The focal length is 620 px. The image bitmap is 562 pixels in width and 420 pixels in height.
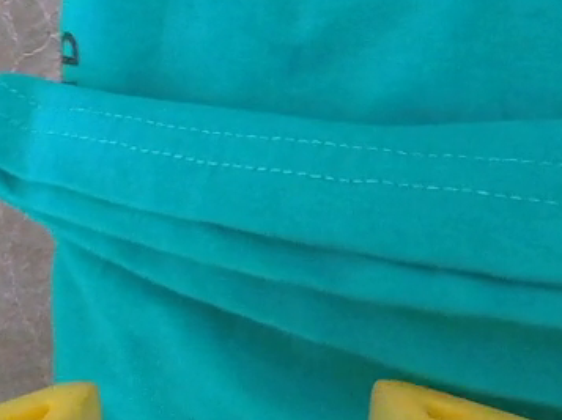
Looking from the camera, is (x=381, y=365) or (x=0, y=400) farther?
(x=0, y=400)

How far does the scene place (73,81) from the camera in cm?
14.1

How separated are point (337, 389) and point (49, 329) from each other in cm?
10.3

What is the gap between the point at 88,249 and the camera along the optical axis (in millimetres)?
133

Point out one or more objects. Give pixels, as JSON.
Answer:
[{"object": "hem", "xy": [353, 169]}]

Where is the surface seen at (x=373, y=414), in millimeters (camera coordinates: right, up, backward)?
(14, -30, -94)

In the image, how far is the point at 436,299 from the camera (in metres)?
0.10

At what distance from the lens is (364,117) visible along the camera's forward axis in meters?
0.12

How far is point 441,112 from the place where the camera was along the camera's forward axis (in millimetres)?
117

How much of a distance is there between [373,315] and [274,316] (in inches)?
0.75

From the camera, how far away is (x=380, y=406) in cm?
9.0

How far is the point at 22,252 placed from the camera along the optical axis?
0.19 m

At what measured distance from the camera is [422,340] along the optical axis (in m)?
0.11

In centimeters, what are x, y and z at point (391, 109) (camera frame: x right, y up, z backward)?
(2.1, 2.0, -12.0)

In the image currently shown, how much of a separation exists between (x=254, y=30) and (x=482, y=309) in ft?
0.23

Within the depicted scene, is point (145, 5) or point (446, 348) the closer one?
point (446, 348)

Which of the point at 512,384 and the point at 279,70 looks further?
the point at 279,70

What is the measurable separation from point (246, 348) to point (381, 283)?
34 millimetres
